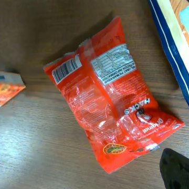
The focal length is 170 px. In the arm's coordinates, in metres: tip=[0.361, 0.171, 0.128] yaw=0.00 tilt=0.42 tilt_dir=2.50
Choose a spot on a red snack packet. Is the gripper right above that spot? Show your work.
Red snack packet: pixel (114, 94)
Spot straight below the gripper: (109, 110)
Offset right in the image ≈ 0.004 m
Offset up in the image ≈ 0.019 m
Image right, in the arm's axes = (cos(yaw), sin(yaw)) = (cos(0.00), sin(0.00)) = (1.000, 0.000)
Image up, in the arm's axes = (-sin(yaw), cos(yaw)) = (0.000, 1.000)
Move = offset right · image right + offset up · image up = 0.004 · (1.000, 0.000) + 0.019 · (0.000, 1.000) = (0.004, 0.019) m
Goal = tip + move = (0.361, 0.171) + (0.004, 0.019) = (0.365, 0.190) m
Distance to move = √(0.004² + 0.019²) = 0.019 m
Lined up (within 0.02 m)? 0.019 < 0.02, so yes
